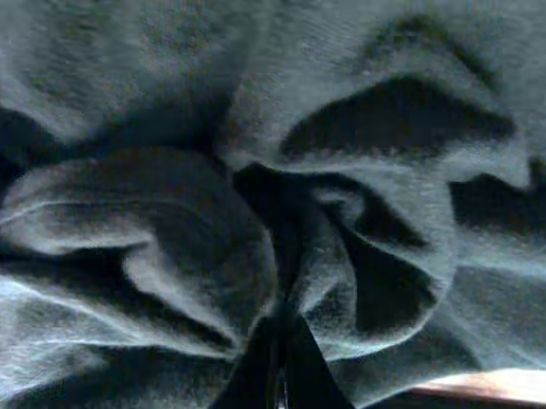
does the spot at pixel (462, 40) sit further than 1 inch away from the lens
yes
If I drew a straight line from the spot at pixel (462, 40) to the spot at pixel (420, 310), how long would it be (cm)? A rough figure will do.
8 centimeters
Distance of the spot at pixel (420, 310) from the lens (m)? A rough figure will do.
0.11 meters
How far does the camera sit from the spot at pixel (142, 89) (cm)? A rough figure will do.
8 centimeters
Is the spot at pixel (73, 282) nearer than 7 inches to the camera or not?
yes
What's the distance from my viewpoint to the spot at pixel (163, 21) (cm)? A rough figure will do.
7 centimeters
